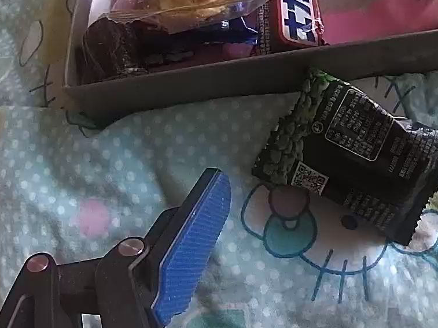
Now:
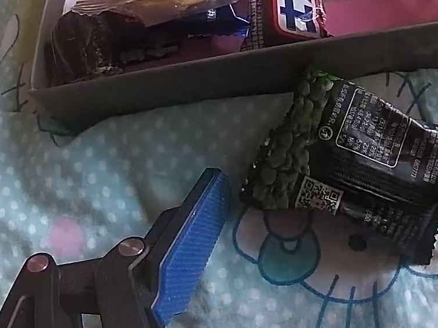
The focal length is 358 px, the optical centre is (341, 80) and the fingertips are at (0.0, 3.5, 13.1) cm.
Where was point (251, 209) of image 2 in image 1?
[261, 185]
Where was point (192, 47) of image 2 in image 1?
[206, 53]
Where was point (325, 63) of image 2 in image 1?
[323, 66]
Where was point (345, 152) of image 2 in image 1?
[332, 145]
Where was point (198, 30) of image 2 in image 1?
[213, 38]
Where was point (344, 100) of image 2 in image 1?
[336, 100]
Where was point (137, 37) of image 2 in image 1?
[160, 43]
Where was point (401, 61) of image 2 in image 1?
[389, 66]
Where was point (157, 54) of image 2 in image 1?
[175, 59]
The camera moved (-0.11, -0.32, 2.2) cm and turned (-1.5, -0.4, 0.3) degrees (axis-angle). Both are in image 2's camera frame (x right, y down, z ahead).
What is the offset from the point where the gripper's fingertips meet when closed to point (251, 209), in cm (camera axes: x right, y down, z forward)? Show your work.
In image 1: (261, 185)
Lens distortion: too large to triangulate
Depth ≈ 11.5 cm
Right of the camera ≈ -3.1 cm
Down from the camera ≈ 4.4 cm
From the fingertips = (right, down, depth) − fingertips = (-3.1, 4.4, 11.5) − (0.0, 3.5, 13.1) = (-3.1, 0.9, -1.6) cm
Would the fingertips close on that exact spot? maybe
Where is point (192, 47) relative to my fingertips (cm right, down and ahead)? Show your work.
In image 1: (206, 53)
Lens distortion: too large to triangulate
Depth ≈ 12.7 cm
Right of the camera ≈ -5.7 cm
Down from the camera ≈ -1.3 cm
From the fingertips = (right, down, depth) − fingertips = (-5.7, -1.3, 12.7) − (0.0, 3.5, 13.1) = (-5.7, -4.8, -0.4) cm
Would the fingertips close on that exact spot? no
